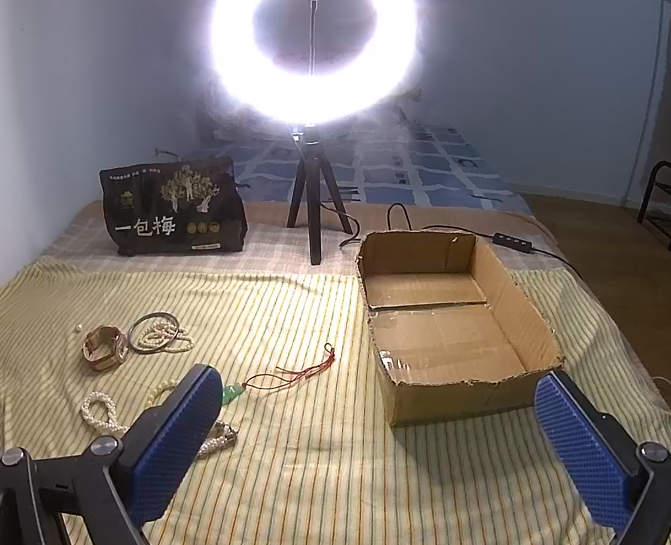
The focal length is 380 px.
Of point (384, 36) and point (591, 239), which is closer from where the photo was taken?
point (384, 36)

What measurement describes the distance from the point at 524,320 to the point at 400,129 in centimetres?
103.0

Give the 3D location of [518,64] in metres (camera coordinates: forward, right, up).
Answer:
(1.471, 0.864, 1.012)

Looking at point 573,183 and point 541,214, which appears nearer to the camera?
point 541,214

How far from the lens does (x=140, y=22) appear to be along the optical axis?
29.67 inches

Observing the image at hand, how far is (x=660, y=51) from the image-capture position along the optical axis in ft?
3.987

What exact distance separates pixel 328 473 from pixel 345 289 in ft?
0.857

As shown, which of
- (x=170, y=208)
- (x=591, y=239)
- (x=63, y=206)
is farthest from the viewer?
(x=591, y=239)

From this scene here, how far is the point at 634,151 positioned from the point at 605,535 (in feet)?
7.238

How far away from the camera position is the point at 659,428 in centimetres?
26.8

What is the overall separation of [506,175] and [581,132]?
19.71 inches

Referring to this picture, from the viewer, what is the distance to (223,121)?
1.239m

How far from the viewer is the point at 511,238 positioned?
1.990ft

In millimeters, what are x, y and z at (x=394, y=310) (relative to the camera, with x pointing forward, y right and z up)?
(456, 71, -46)

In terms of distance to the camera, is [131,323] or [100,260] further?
[100,260]

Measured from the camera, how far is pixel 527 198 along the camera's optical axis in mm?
1775

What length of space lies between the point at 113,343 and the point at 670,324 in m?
1.461

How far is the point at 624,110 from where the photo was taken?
146.5 cm

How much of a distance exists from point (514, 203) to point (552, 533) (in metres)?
0.763

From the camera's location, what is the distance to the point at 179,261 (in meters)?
0.562

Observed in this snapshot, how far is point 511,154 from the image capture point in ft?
5.699

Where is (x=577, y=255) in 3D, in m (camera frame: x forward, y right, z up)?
(1.282, 0.959, 0.063)

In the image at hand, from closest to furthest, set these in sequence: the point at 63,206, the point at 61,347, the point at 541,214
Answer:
the point at 61,347
the point at 63,206
the point at 541,214
